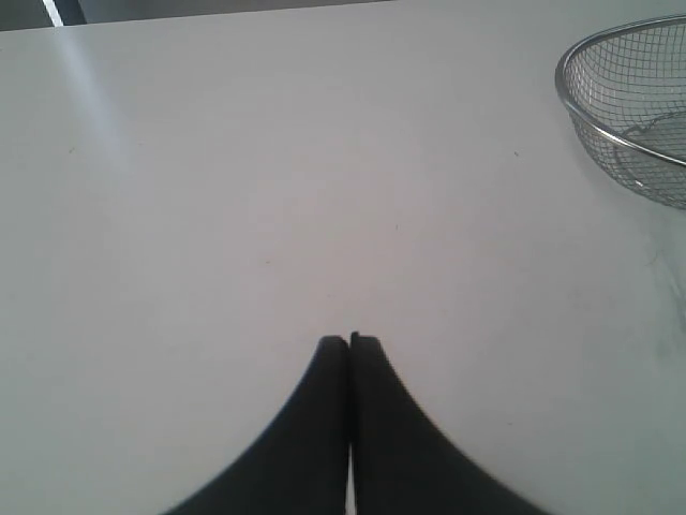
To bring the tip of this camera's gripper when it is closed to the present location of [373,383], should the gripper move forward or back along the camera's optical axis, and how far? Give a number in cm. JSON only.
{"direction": "back", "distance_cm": 2.6}

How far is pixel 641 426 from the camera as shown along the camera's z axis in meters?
0.233

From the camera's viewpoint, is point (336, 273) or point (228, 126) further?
point (228, 126)

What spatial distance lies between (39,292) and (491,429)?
265mm

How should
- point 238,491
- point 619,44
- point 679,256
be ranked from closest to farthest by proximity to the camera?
point 238,491, point 679,256, point 619,44

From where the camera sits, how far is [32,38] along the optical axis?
65.5 cm

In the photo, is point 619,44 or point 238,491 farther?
point 619,44

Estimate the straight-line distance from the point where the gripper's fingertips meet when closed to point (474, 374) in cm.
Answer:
15.5

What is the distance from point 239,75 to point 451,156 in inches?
9.69

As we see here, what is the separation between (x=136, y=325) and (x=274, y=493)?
0.255 meters

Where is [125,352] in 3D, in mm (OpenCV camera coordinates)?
(-113, 62, 280)

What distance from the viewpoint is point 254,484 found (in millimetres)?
65

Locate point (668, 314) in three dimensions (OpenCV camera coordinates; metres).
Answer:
(0.170, 0.042, 0.277)

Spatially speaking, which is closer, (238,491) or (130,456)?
(238,491)

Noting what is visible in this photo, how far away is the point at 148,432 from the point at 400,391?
0.642 feet

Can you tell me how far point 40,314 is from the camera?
0.304 m

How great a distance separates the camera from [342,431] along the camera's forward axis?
0.083m

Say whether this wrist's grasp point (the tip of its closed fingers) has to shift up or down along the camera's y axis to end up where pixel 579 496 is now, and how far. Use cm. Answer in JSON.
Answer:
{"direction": "down", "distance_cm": 7.3}

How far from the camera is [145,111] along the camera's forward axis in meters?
0.485

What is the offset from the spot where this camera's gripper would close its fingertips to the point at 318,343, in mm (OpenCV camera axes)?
(-13, 26, 157)

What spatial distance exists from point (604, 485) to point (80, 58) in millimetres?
618

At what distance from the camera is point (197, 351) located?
0.911 feet

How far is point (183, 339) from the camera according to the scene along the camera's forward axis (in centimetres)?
28.4

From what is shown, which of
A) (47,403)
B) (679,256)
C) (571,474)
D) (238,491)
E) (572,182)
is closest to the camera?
(238,491)

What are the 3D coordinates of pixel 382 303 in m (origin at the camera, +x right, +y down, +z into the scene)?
(0.023, 0.039, 0.295)

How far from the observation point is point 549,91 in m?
0.465

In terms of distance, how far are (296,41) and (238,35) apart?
0.072 m
